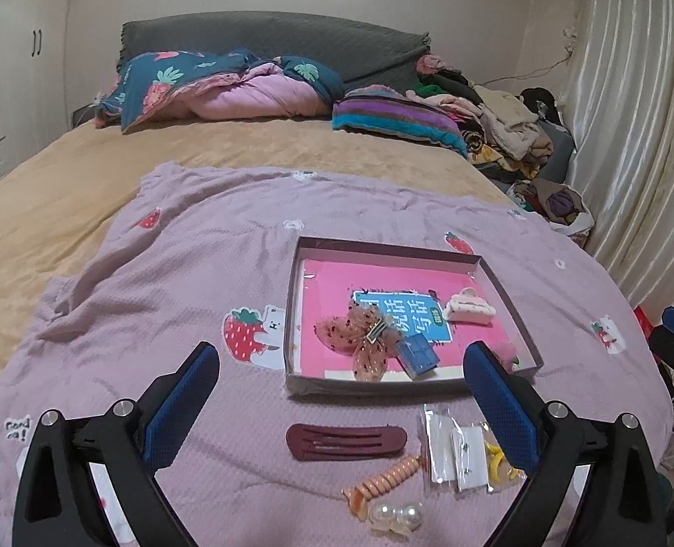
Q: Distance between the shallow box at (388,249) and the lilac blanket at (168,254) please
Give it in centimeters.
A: 31.9cm.
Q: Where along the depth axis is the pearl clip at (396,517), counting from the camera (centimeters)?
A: 17.6cm.
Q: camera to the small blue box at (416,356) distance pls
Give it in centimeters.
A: 30.1cm.
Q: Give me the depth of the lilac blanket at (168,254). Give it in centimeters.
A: 36.7cm.
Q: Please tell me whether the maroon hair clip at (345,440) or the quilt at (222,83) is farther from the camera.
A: The quilt.
